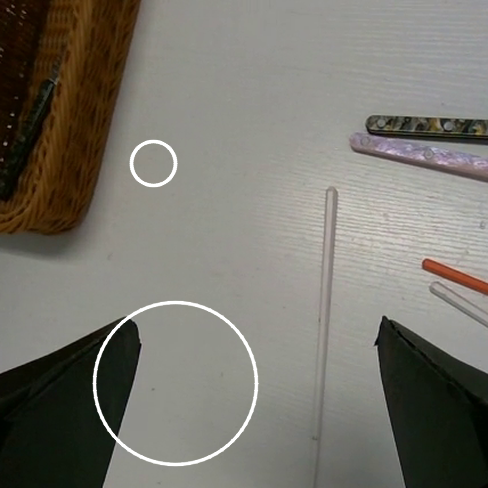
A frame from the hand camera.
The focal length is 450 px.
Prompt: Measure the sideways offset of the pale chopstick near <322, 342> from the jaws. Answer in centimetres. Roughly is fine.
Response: 4 right

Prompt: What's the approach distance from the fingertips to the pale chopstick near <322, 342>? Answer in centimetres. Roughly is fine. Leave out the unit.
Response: 9

